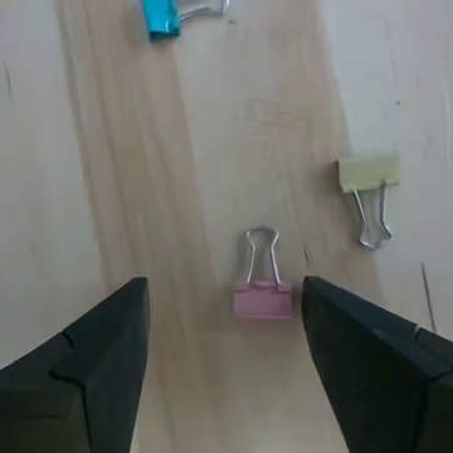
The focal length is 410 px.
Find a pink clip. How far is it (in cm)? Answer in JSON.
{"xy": [262, 297], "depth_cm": 10.9}
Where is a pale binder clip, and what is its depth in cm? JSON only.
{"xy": [368, 175], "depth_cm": 11.0}
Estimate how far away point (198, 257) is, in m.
0.114
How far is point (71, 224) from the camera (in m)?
0.119
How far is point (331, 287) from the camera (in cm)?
9.9
